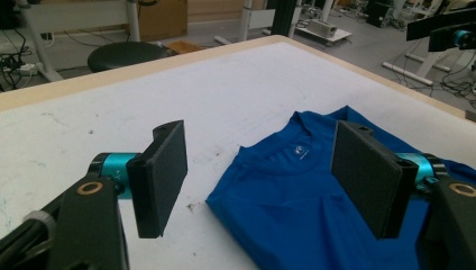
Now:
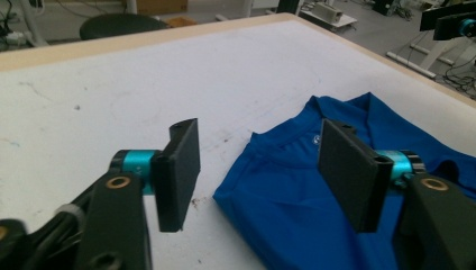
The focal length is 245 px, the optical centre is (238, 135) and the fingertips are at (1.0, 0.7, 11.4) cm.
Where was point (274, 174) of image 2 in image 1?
[259, 181]
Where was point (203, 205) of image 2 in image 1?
[197, 209]
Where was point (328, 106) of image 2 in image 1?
[310, 120]
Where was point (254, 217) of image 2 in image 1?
[239, 216]
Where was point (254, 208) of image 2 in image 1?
[239, 209]
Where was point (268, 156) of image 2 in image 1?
[254, 166]
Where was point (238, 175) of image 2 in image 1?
[227, 182]
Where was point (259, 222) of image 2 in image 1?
[244, 220]
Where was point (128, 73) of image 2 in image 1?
[133, 100]
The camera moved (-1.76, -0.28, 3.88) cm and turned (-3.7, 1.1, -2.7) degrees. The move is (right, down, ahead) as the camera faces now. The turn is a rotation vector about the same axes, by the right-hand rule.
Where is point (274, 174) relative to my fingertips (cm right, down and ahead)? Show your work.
In image 1: (259, 181)
Lens distortion: small
With the camera's turn undone = (259, 181) rotated by (3.7, -1.1, 2.7) degrees = (252, 166)
Disparity in x = 252 - 274 = -22 px
Pixels from centre = 252 - 238 = 14 px
Depth = (focal length · move right - pixels from centre · move ahead) / disparity = (245 · (-1.76) - 14 · 3.88) / (-22) = (-431.2 - 54.32) / (-22) = -485.52 / (-22) = 22.1 cm
Right of the camera = (x - centre x) · depth / focal length = (274 - 238) · 22.1 / 245 = 3.2 cm
Down from the camera = (y - centre y) · depth / focal length = (174 - 135) · 22.1 / 245 = 3.5 cm
From the fingertips = (right, down, depth) - fingertips = (3.2, 3.5, 22.1) - (1.0, 0.7, 11.4) = (2.2, 2.8, 10.7) cm
If I closed now, would that point be between the fingertips? no
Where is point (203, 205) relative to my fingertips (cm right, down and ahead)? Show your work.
In image 1: (197, 209)
Lens distortion: small
With the camera's turn undone = (197, 209) rotated by (3.7, -1.1, 2.7) degrees = (190, 190)
Disparity in y = 190 - 205 = -15 px
Pixels from centre = 190 - 135 = 55 px
Depth = (focal length · move down - pixels from centre · move ahead) / disparity = (245 · (-0.28) - 55 · 3.88) / (-15) = (-68.6 - 213.4) / (-15) = -282 / (-15) = 18.8 cm
Right of the camera = (x - centre x) · depth / focal length = (203 - 238) · 18.8 / 245 = -2.7 cm
Down from the camera = (y - centre y) · depth / focal length = (205 - 135) · 18.8 / 245 = 5.4 cm
From the fingertips = (right, down, depth) - fingertips = (-2.7, 5.4, 18.8) - (1.0, 0.7, 11.4) = (-3.7, 4.7, 7.4) cm
If I closed now, would that point be between the fingertips? no
